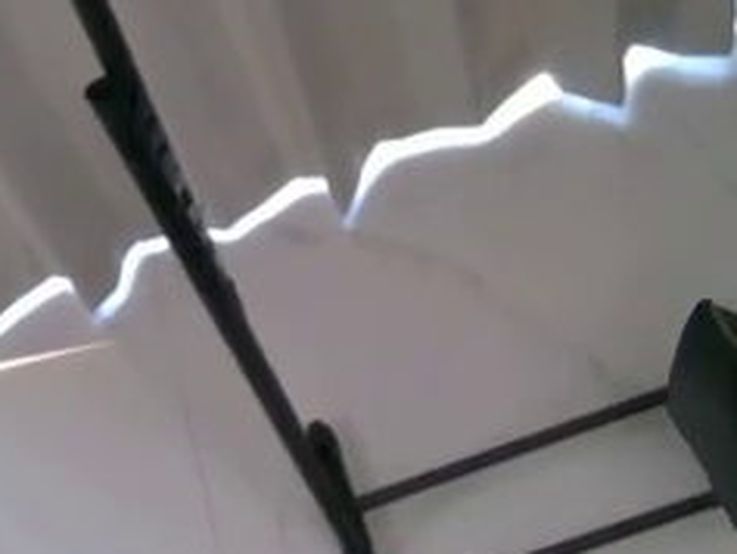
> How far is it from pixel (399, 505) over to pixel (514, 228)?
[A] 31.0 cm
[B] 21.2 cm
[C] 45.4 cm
[C] 45.4 cm
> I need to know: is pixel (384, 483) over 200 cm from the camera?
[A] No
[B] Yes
[A] No
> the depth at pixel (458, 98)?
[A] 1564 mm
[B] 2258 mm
[A] 1564 mm
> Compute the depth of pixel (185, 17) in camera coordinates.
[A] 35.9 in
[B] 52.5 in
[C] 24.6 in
[B] 52.5 in
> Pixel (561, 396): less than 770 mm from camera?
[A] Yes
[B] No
[B] No
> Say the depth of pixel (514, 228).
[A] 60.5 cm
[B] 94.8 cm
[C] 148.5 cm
[C] 148.5 cm
